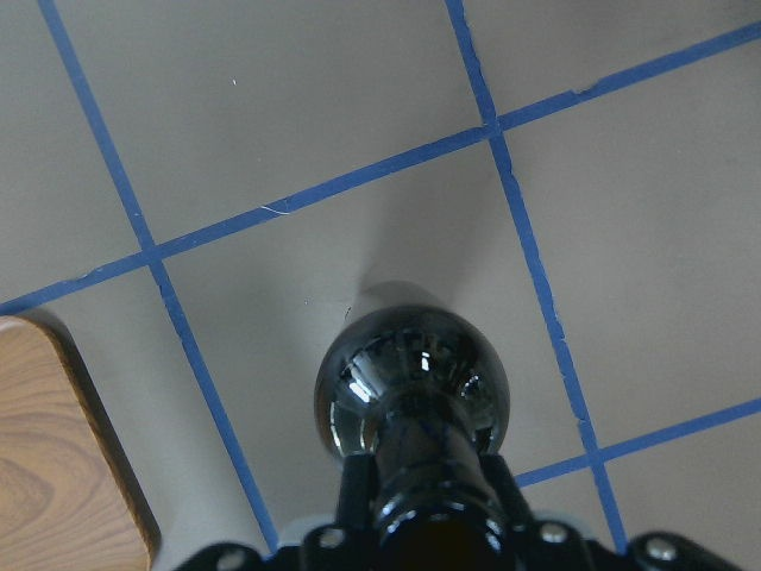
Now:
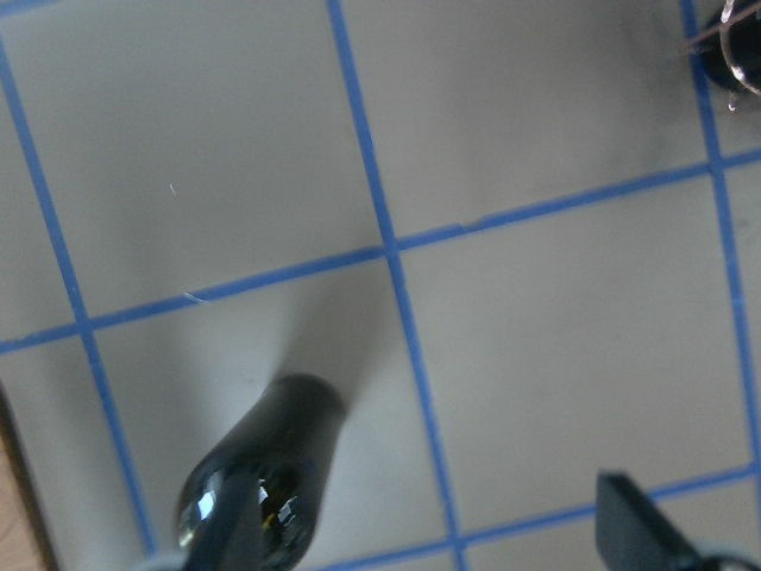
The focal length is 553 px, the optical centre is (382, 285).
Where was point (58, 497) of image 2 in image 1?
[142, 451]
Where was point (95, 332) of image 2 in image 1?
[165, 261]
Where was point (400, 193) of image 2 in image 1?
[499, 61]
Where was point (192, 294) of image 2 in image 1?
[269, 207]
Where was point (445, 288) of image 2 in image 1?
[559, 170]
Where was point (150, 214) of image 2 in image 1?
[213, 118]
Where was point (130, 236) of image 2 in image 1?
[193, 145]
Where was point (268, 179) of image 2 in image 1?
[344, 61]
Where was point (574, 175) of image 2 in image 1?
[704, 18]
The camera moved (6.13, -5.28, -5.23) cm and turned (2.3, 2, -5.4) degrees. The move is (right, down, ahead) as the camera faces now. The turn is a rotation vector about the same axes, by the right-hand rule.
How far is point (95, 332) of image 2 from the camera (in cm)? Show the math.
Match in image 1: (165, 261)
Lens distortion: small
With the camera's turn undone = (165, 261) rotated by (-2.3, -2, 5.4) degrees = (145, 262)
Disparity in y = 262 − 332 = -70 px
Pixels from centre = 262 − 285 = -23 px
Depth = (focal length × move down − pixels from centre × move ahead) / disparity = (553 × (-5.28) − (-23) × (-5.23)) / (-70) = (-2919.84 − 120.29) / (-70) = -3040.13 / (-70) = 43.4 cm
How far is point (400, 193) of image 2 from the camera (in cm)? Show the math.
Match in image 1: (499, 61)
Lens distortion: small
With the camera's turn undone = (499, 61) rotated by (-2.3, -2, 5.4) degrees = (496, 99)
Disparity in x = 496 − 400 = 96 px
Pixels from centre = 496 − 382 = 114 px
Depth = (focal length × move right − pixels from centre × move ahead) / disparity = (553 × 6.13 − 114 × (-5.23)) / 96 = (3389.89 − (-596.22)) / 96 = 3986.11 / 96 = 41.5 cm
